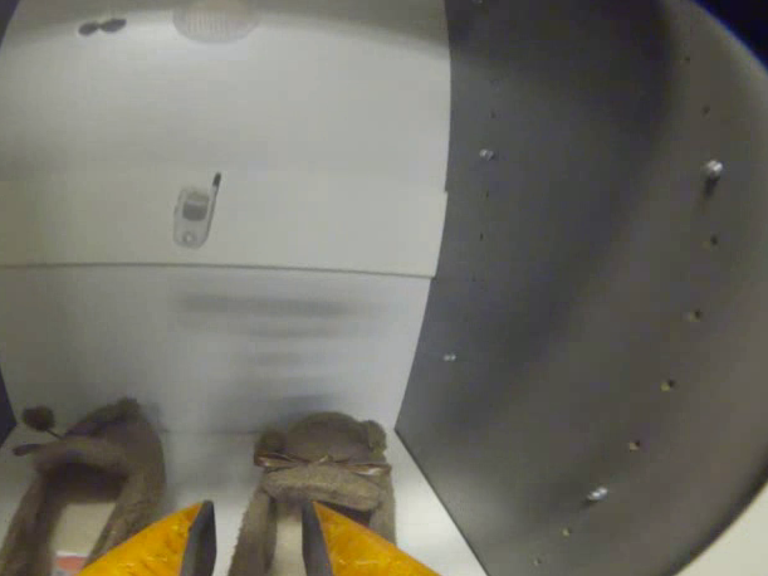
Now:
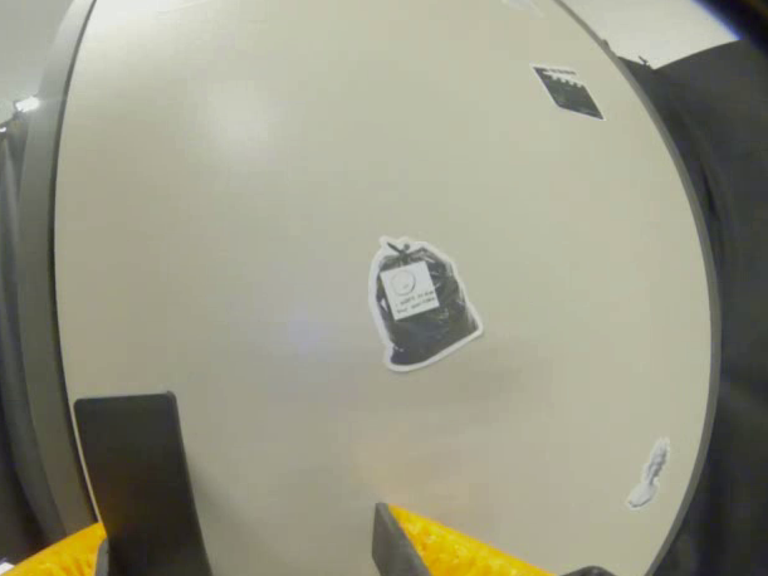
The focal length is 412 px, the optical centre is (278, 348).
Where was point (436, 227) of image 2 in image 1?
out of view
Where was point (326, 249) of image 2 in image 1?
out of view
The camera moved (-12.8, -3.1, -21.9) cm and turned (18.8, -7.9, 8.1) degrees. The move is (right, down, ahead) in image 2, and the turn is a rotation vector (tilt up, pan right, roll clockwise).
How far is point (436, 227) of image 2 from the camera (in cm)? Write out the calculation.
Match in image 1: out of view, so can't triangulate
Depth by eye ≈ 14.6 cm
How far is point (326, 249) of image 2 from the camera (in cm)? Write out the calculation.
Match in image 1: out of view, so can't triangulate
Depth by eye ≈ 14.7 cm
